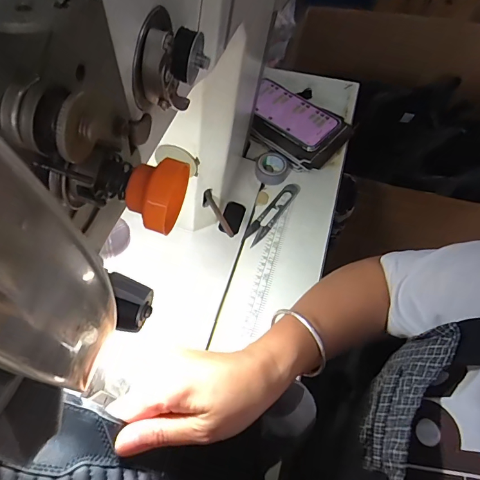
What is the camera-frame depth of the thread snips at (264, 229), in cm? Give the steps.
Edge pixels: (295, 184), (244, 240)
Real size across the view ≈ 10.9 cm
Size in pixels = √((295 - 244)² + (240 - 184)²) = 76 px
Focal length ≈ 390 px
Depth = focal length · real size / size in pixels = 390 · 10.9 / 76 = 55.9 cm
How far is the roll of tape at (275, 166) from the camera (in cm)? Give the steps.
Edge pixels: (254, 169), (290, 169)
Real size across the view ≈ 5.5 cm
Size in pixels = 290 - 254 = 36 px
Depth = focal length · real size / size in pixels = 390 · 5.5 / 36 = 59.6 cm
